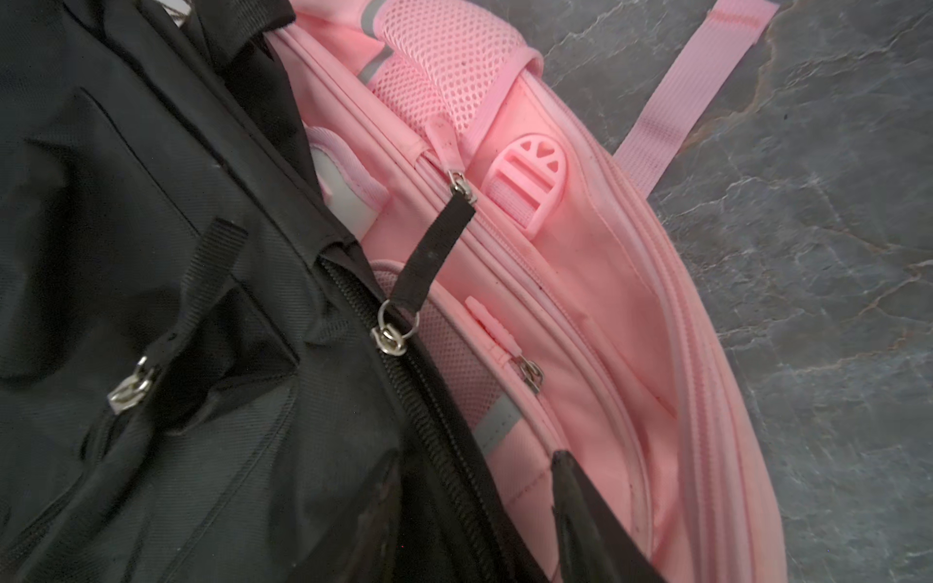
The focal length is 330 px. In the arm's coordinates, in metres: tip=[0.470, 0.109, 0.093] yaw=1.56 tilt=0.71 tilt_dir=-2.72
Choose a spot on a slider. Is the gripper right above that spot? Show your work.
Slider: at (387, 341)
Going straight down, the gripper lands at: (496, 447)
Gap right in the image ≈ -0.027 m
Gap up in the image ≈ 0.035 m
Image right, in the arm's axes = (cos(yaw), sin(yaw)) = (cos(1.56), sin(1.56)) = (0.011, 1.000)
Image up, in the arm's axes = (-sin(yaw), cos(yaw)) = (-1.000, 0.011)
Move = gap right × image right + gap up × image up = -0.027 × (0.011, 1.000) + 0.035 × (-1.000, 0.011) = (-0.035, -0.027) m
Goal = tip + move = (0.470, 0.109) + (-0.035, -0.027) = (0.435, 0.082) m
Length of the move = √((-0.035)² + (-0.027)²) = 0.044 m
Lined up (within 0.02 m)? 0.044 ≥ 0.02, so no
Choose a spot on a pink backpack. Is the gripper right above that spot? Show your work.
Pink backpack: at (581, 282)
Going straight down, the gripper lands at: (496, 447)
Gap right in the image ≈ 0.031 m
Gap up in the image ≈ 0.058 m
Image right, in the arm's axes = (cos(yaw), sin(yaw)) = (cos(1.56), sin(1.56)) = (0.011, 1.000)
Image up, in the arm's axes = (-sin(yaw), cos(yaw)) = (-1.000, 0.011)
Move = gap right × image right + gap up × image up = 0.031 × (0.011, 1.000) + 0.058 × (-1.000, 0.011) = (-0.058, 0.032) m
Goal = tip + move = (0.470, 0.109) + (-0.058, 0.032) = (0.412, 0.141) m
Length of the move = √((-0.058)² + 0.032²) = 0.066 m
Lined up (within 0.02 m)? 0.066 ≥ 0.02, so no
